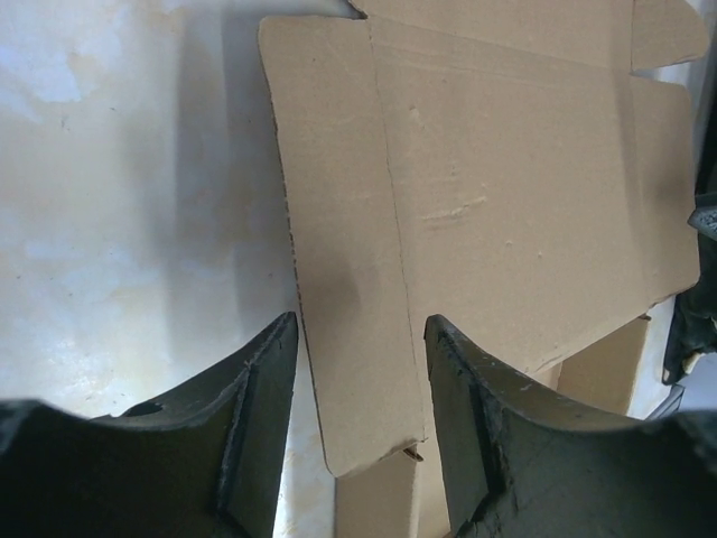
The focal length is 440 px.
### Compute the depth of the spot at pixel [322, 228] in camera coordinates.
Approximately 15.1 centimetres

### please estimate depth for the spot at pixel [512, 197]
Approximately 22.9 centimetres

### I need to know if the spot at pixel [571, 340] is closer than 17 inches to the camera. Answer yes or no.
Yes

